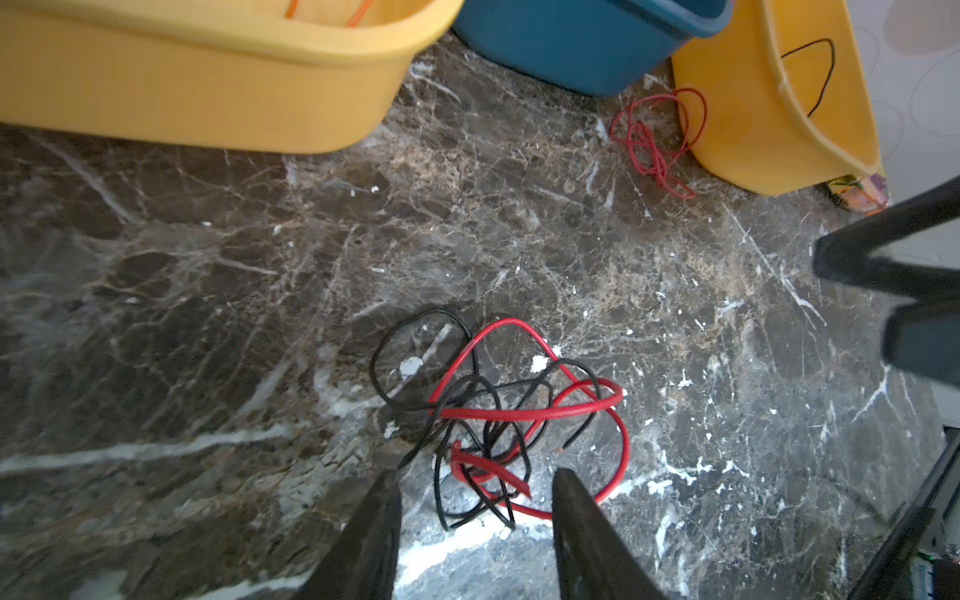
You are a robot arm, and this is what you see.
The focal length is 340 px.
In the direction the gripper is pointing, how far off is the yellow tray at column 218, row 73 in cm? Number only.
3.2
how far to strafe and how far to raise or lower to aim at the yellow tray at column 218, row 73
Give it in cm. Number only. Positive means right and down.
[-5.9, -9.7]
